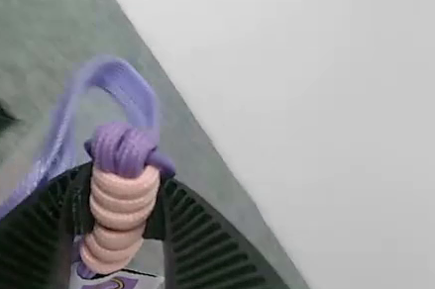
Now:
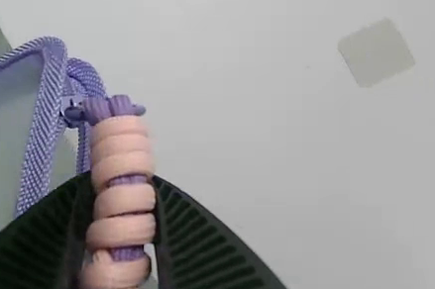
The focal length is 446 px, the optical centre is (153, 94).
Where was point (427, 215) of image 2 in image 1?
out of view
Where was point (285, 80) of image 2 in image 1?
[385, 2]
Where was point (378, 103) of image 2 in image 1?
out of view
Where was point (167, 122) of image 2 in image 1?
[255, 55]
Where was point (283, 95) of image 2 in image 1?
[383, 19]
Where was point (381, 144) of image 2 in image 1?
out of view
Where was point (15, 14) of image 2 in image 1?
out of view
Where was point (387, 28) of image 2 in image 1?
out of view
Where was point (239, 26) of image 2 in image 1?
out of view
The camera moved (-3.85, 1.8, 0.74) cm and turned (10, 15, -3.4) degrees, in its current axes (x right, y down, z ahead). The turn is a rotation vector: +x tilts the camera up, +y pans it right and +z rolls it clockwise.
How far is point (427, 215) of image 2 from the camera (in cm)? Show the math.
Match in image 1: out of view, so can't triangulate
Depth by eye ≈ 50.2 cm
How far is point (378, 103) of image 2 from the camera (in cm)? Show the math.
Match in image 1: out of view, so can't triangulate
Depth by eye ≈ 49.9 cm
